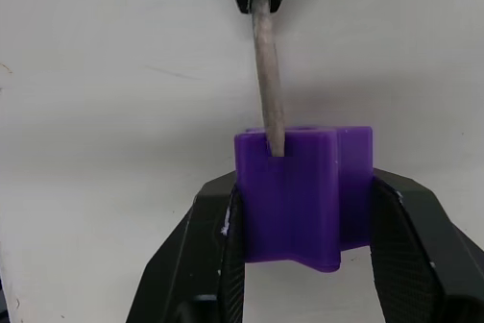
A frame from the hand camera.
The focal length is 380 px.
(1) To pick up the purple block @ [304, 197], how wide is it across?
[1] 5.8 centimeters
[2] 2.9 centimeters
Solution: 2
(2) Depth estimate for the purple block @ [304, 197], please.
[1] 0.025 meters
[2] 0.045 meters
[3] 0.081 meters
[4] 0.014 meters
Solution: 3
